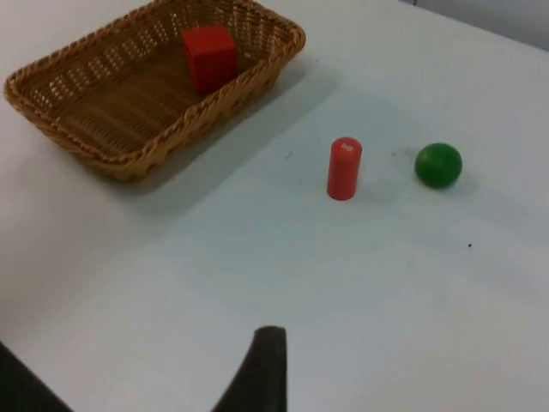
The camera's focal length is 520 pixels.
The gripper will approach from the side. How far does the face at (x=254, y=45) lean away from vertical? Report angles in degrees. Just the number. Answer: 15
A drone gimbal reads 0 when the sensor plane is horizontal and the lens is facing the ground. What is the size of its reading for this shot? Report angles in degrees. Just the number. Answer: 41
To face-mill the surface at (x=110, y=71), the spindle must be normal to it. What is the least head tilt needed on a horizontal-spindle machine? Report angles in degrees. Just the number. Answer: 17
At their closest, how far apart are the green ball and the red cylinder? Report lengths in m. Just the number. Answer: 0.06
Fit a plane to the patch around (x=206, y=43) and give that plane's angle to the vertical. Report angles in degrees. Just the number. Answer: 89
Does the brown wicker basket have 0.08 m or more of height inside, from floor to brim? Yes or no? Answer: No
